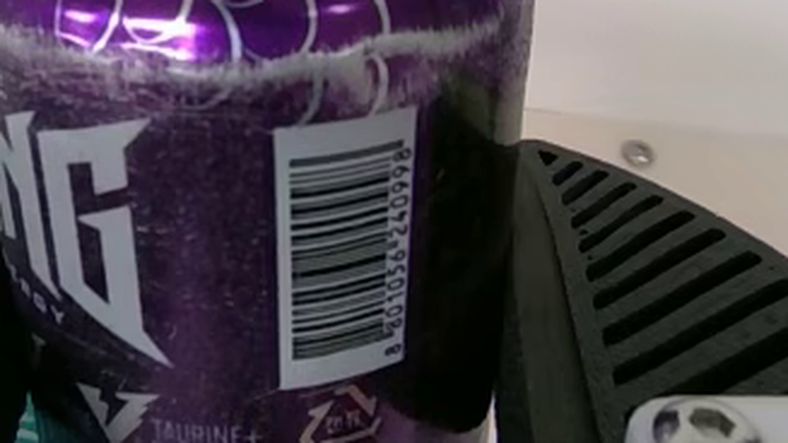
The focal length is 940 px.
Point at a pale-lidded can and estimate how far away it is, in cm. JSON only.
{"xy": [247, 30], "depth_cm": 7.5}
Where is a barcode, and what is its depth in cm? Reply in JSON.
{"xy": [343, 172], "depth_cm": 8.1}
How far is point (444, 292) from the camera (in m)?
0.094
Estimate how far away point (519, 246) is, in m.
0.103
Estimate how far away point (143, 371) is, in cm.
8.9
